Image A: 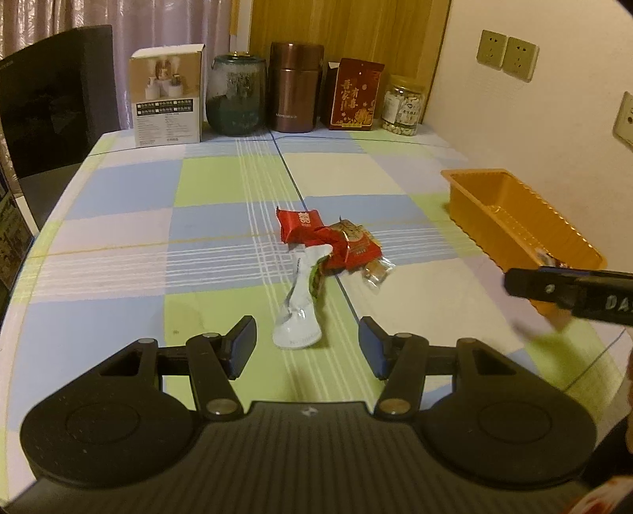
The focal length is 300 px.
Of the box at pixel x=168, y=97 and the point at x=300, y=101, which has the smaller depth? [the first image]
The box at pixel x=168, y=97.
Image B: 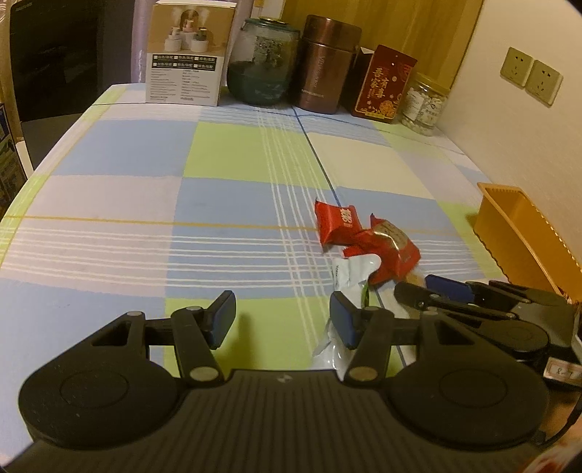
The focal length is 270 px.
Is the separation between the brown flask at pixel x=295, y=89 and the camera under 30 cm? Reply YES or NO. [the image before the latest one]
NO.
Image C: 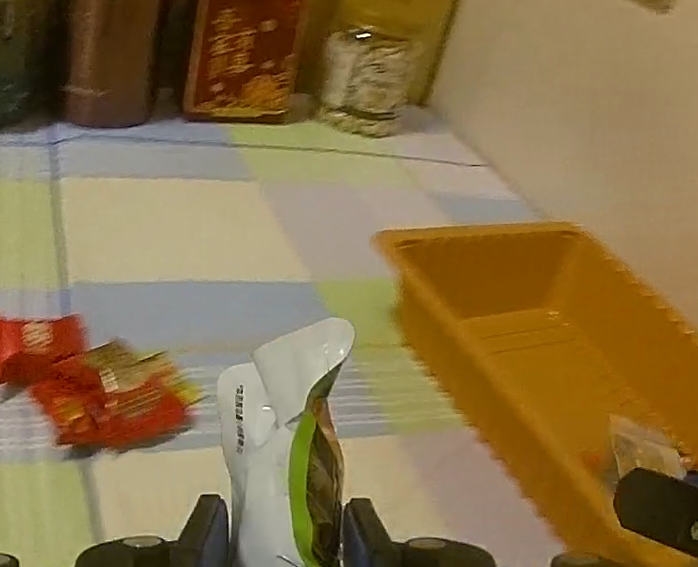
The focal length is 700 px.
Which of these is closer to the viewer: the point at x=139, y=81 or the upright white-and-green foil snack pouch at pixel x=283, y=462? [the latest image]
The upright white-and-green foil snack pouch at pixel x=283, y=462.
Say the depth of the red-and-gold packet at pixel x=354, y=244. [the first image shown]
31 cm.
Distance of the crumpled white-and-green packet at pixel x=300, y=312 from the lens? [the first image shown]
25 cm.
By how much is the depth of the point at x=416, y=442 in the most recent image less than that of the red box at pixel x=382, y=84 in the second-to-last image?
8 cm.
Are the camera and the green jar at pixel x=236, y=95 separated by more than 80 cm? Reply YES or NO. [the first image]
NO.
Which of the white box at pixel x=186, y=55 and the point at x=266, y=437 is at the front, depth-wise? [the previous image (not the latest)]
The point at x=266, y=437.
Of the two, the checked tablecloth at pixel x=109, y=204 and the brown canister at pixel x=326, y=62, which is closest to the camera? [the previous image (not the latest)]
The checked tablecloth.
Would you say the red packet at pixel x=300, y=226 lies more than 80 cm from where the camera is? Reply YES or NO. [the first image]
NO.
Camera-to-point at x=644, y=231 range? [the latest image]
59 cm.
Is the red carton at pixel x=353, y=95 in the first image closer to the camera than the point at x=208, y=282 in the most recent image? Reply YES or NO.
NO.
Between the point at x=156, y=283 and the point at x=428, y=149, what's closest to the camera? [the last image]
The point at x=156, y=283.
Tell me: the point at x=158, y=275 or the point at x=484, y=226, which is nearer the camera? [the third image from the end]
The point at x=158, y=275.
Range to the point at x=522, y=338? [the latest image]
51 cm.
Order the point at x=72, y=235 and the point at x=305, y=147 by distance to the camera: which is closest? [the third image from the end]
The point at x=72, y=235.
